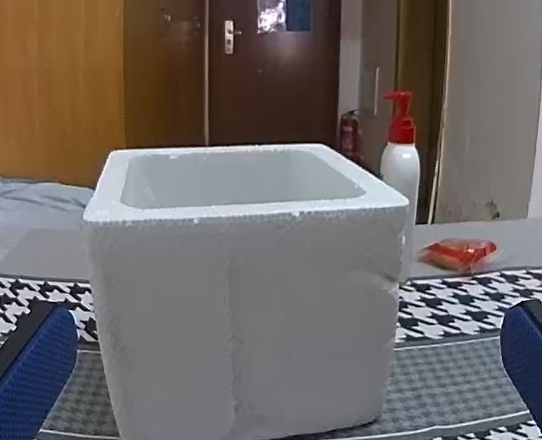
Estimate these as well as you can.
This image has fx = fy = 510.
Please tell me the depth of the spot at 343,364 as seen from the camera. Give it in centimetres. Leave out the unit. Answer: 31
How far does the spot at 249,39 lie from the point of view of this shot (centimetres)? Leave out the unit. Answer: 379
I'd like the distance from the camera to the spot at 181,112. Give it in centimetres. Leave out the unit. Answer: 265
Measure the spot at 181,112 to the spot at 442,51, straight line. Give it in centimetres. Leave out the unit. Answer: 137
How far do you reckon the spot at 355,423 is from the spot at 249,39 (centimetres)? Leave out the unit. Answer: 379
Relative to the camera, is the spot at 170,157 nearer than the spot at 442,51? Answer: Yes
